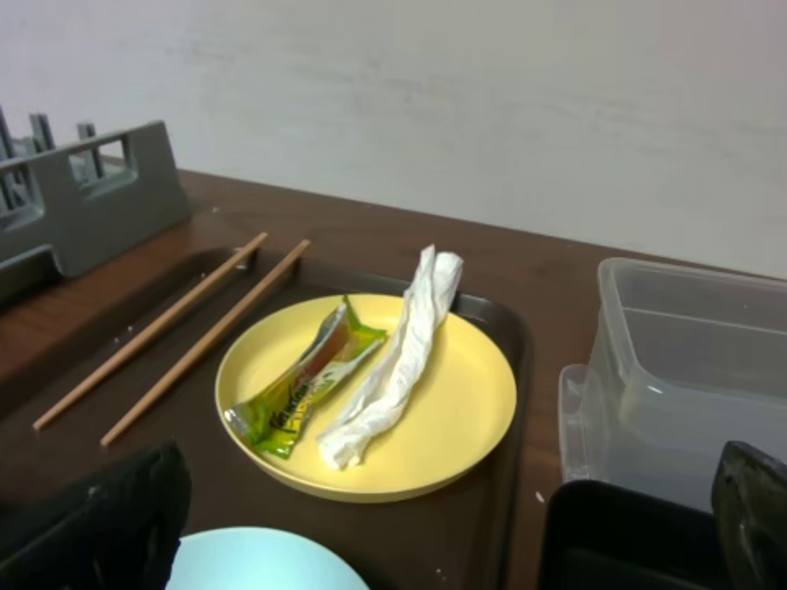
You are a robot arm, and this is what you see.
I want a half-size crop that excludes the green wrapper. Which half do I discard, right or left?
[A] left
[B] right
A

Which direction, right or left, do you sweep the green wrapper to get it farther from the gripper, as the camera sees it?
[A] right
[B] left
B

